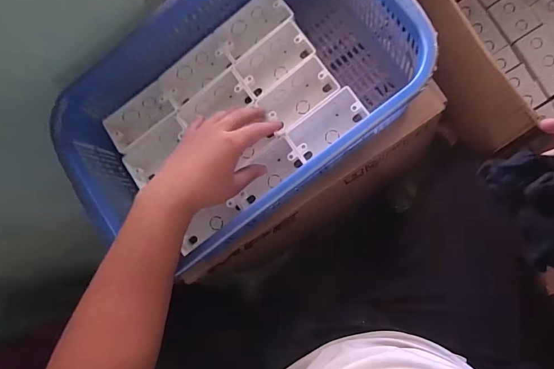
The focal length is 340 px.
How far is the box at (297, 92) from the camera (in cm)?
48.9
